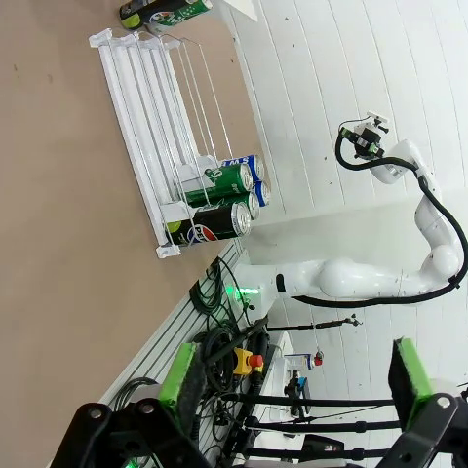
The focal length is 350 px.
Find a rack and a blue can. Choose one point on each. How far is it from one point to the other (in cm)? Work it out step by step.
Rack: pixel (144, 65), depth ≈ 56.9 cm
Blue can: pixel (261, 189), depth ≈ 65.9 cm
Difference across the image ≈ 30.6 cm
Depth difference = 65.9 − 56.9 = 9.0 cm
Straight-line distance = √(difference across the image² + depth difference²) = √(30.6² + 9.0²) = 31.9 cm
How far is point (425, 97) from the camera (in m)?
1.64
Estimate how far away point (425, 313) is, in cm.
210.4
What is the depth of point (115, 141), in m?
0.50
